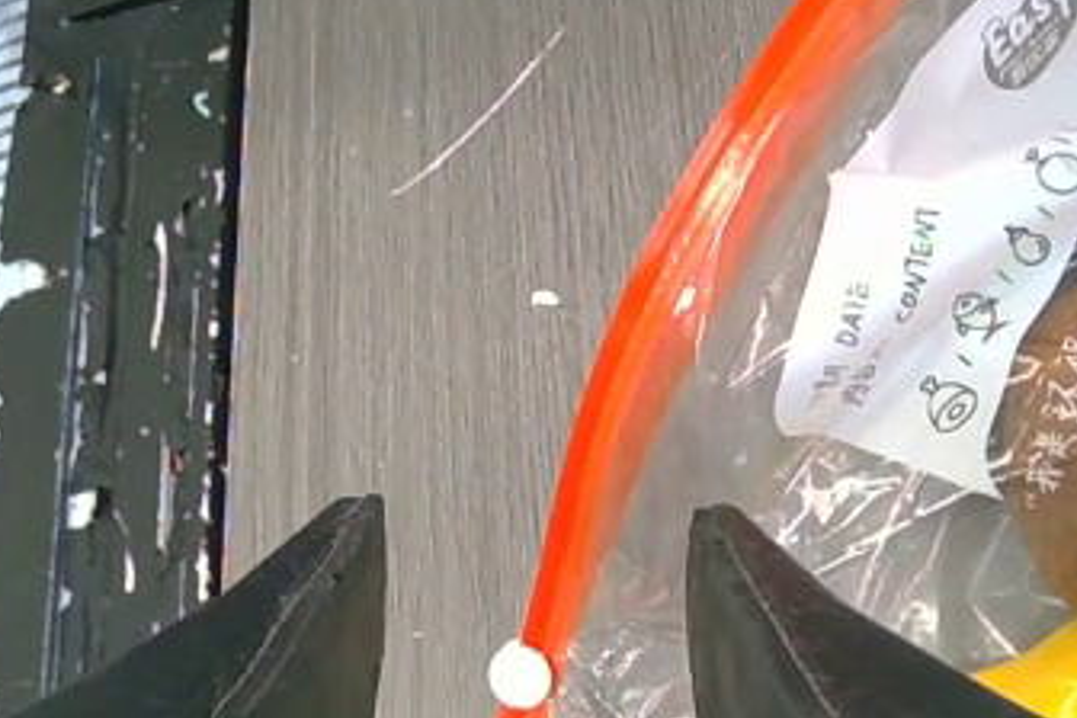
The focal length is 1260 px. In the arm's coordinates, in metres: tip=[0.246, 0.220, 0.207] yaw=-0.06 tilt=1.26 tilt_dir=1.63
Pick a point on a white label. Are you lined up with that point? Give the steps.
White label: pixel (969, 238)
Where the gripper would land if lowered vertically: (795, 709)
Offset right in the image ≈ 0.055 m
Offset up in the image ≈ 0.074 m
Image right, in the arm's axes = (cos(yaw), sin(yaw)) = (cos(-0.06), sin(-0.06)) = (0.998, -0.060)
Image up, in the arm's axes = (-sin(yaw), cos(yaw)) = (0.060, 0.998)
Move = offset right * image right + offset up * image up = 0.055 * (0.998, -0.060) + 0.074 * (0.060, 0.998) = (0.059, 0.071) m
Target = tip + move = (0.246, 0.220) + (0.059, 0.071) = (0.305, 0.291) m
Distance to move = sqrt(0.059^2 + 0.071^2) = 0.092 m
Lined up (within 0.02 m)? 0.092 >= 0.02, so no
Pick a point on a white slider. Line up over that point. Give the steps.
White slider: pixel (514, 681)
Where the gripper would land if lowered vertically: (795, 709)
Offset right in the image ≈ -0.063 m
Offset up in the image ≈ 0.005 m
Image right, in the arm's axes = (cos(yaw), sin(yaw)) = (cos(-0.06), sin(-0.06)) = (0.998, -0.060)
Image up, in the arm's axes = (-sin(yaw), cos(yaw)) = (0.060, 0.998)
Move = offset right * image right + offset up * image up = -0.063 * (0.998, -0.060) + 0.005 * (0.060, 0.998) = (-0.063, 0.009) m
Target = tip + move = (0.246, 0.220) + (-0.063, 0.009) = (0.183, 0.229) m
Distance to move = sqrt((-0.063)^2 + 0.009^2) = 0.064 m
Lined up already (within 0.02 m)? 0.064 >= 0.02, so no
